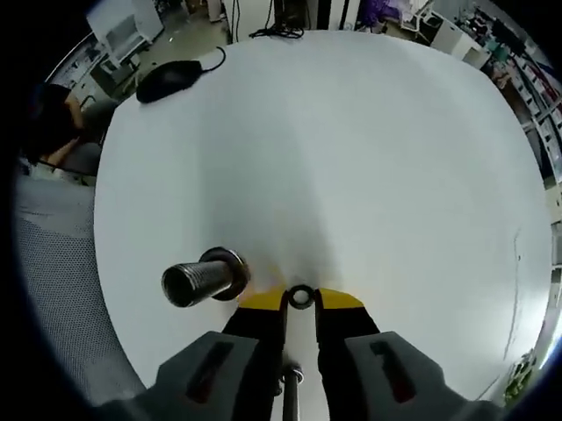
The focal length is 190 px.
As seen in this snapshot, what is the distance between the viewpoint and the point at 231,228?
14.2 cm

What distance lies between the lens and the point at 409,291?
12.7 centimetres

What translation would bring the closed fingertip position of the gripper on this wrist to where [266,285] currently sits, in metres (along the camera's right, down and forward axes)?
(-0.030, 0.005, 0.004)

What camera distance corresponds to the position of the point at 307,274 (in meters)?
0.134

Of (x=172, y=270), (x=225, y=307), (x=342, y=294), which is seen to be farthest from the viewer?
(x=225, y=307)

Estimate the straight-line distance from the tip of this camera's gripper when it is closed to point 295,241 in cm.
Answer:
3.2

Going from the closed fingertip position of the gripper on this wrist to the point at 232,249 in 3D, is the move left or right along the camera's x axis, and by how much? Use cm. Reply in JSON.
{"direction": "left", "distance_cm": 5.8}

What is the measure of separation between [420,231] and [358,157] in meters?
0.091

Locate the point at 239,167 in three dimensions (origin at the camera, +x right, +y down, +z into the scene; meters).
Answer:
(-0.045, -0.034, 0.154)

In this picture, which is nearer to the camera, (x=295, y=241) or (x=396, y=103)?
(x=295, y=241)

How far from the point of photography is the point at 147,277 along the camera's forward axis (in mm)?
131

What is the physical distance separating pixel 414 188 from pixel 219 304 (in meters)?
0.204

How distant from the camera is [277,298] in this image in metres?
0.094

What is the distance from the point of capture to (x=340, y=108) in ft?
0.554

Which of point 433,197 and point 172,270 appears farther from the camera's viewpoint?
point 433,197

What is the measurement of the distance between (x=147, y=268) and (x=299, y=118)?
21.3 centimetres

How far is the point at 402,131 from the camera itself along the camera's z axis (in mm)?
163

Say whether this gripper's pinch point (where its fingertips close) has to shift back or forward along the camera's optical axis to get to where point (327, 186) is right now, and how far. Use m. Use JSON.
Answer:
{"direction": "forward", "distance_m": 0.022}

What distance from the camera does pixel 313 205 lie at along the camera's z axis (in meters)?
0.146

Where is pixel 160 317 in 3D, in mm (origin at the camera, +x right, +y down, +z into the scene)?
(-129, 110, 122)

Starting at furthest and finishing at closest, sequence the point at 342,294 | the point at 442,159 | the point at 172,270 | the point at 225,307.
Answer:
1. the point at 442,159
2. the point at 225,307
3. the point at 342,294
4. the point at 172,270

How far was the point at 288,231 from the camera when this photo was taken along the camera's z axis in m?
0.141

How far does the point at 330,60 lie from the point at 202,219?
254mm

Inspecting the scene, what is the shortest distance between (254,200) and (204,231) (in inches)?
1.99

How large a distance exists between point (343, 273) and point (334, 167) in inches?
3.49

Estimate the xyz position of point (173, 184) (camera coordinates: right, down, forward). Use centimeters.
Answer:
(-11.4, -2.2, 15.2)
